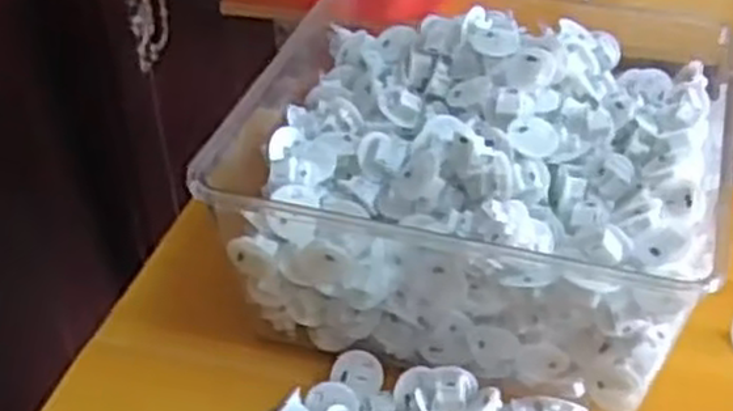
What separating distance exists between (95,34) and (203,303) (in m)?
0.283

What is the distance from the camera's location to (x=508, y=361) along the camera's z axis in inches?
22.58

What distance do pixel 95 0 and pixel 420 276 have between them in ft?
1.288

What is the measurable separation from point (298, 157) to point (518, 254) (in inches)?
6.28

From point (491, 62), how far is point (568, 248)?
166 mm

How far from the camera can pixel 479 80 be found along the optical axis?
652mm

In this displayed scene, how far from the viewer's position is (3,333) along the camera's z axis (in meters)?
0.785

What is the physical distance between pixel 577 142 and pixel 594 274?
0.429 feet

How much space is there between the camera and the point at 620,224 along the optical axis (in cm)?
54.9

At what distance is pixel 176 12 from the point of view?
90.8cm

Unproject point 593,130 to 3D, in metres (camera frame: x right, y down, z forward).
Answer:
(0.149, -0.049, 0.631)

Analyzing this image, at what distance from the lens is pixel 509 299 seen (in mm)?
539

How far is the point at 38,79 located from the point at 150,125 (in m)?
0.145

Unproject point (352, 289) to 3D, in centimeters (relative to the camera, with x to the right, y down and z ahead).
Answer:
(-0.8, 5.2, 58.0)

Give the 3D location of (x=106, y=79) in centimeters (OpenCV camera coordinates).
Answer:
(-21.8, -10.5, 84.1)

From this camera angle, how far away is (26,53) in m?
0.762

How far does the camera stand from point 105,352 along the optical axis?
62.6 cm

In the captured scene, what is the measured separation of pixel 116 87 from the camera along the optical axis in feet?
2.805
